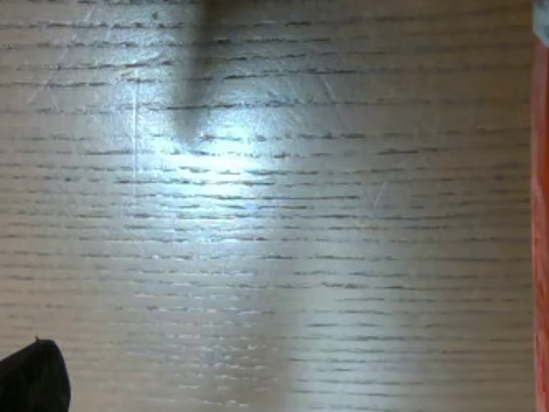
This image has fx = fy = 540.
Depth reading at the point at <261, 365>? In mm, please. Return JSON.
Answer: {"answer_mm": 168}
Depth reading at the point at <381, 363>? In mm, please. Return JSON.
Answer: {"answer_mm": 160}
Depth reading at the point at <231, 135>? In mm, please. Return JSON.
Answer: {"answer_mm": 117}
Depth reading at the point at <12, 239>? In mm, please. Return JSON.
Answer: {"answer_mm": 146}
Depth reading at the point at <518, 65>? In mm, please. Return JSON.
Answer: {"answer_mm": 98}
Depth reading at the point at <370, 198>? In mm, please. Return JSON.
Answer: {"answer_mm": 122}
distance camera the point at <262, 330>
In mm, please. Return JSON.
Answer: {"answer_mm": 157}
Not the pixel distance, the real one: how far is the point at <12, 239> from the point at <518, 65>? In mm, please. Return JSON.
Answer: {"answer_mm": 130}
